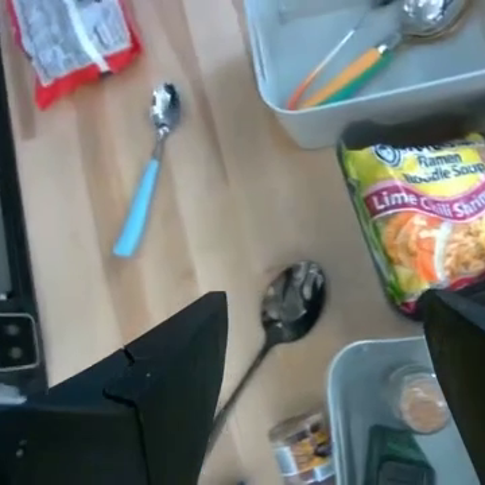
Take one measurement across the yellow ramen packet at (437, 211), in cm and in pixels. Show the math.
Actual size ≈ 9.4 cm
Edges: (415, 147), (464, 287)
Apparent size = √((464 - 415)² + (287 - 147)²) = 148 px
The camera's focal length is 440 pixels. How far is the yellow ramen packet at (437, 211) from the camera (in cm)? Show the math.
Distance = focal length × actual size / apparent size = 440 × 9.4 / 148 = 27.9 cm
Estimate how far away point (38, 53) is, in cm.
38.8
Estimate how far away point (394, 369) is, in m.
0.314
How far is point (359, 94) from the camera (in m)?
0.366
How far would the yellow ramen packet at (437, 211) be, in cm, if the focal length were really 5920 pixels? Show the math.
Distance = focal length × actual size / apparent size = 5920 × 9.4 / 148 = 376.0 cm
